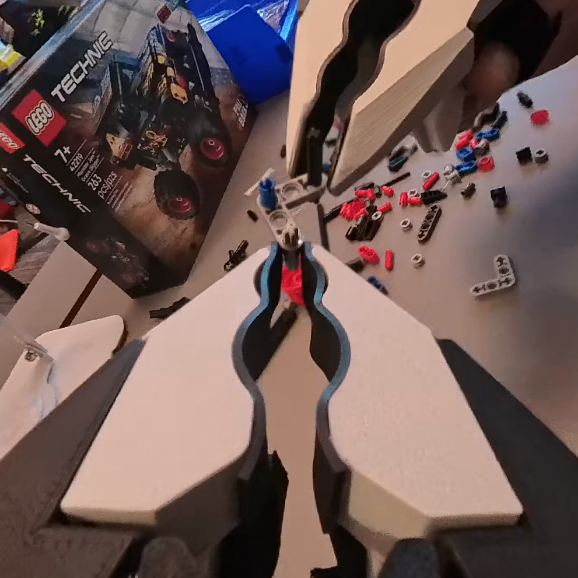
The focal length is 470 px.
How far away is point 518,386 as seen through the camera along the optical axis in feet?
0.71

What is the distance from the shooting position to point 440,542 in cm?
6.0

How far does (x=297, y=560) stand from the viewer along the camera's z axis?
0.736 feet

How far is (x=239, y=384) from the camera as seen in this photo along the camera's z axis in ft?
0.28

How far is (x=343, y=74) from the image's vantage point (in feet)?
0.56

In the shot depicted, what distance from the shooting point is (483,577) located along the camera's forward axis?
5.6 cm

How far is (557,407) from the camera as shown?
20.4 centimetres

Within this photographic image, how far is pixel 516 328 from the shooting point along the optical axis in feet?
0.77
